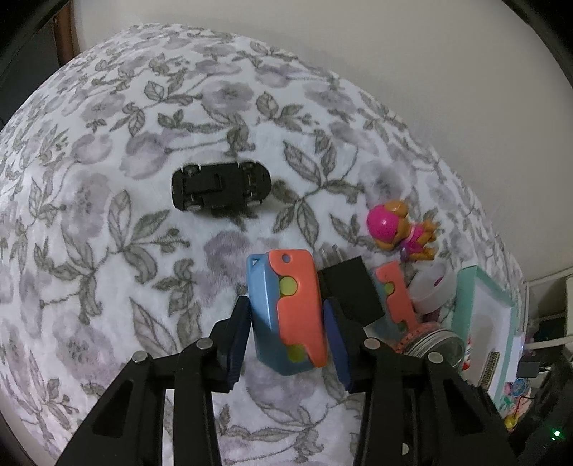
| shallower of the spot at pixel [425, 111] and the spot at pixel [225, 115] | the spot at pixel [225, 115] |
| dist the spot at pixel [236, 290] to the spot at pixel [182, 204] | 72 mm |
| depth of the spot at pixel [415, 256] | 190 mm |
| range the spot at pixel [415, 256] to the spot at pixel [355, 290] | 93 mm |
| camera-to-spot at pixel [236, 290] distance | 155 mm |
| less depth (the spot at pixel [182, 204] vs the spot at pixel [153, 86]) | the spot at pixel [182, 204] |
